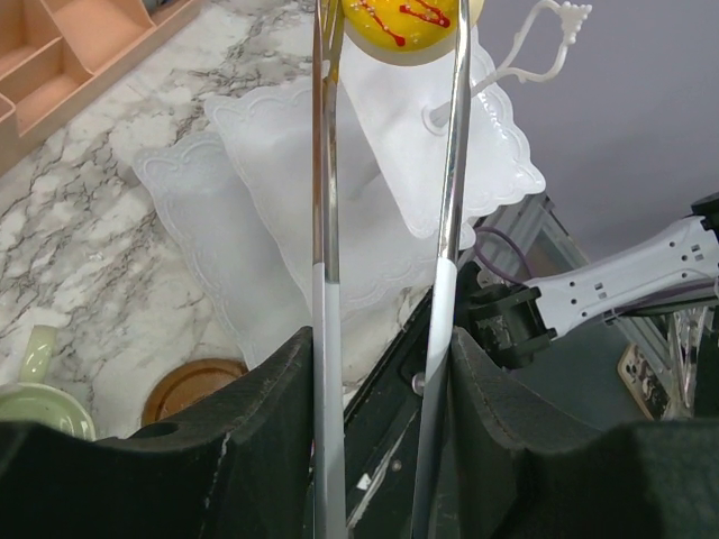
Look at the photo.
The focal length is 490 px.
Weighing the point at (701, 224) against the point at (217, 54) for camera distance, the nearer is the point at (701, 224).
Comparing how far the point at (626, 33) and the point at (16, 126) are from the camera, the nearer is the point at (16, 126).
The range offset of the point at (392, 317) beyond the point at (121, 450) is 541 mm.
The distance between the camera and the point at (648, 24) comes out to 545 mm.
